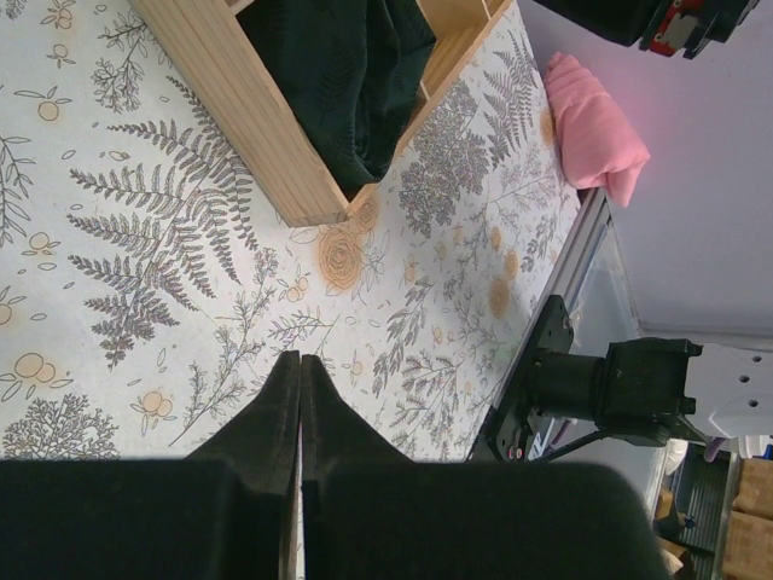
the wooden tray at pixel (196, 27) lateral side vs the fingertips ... left
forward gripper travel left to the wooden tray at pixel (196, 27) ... 16.1 cm
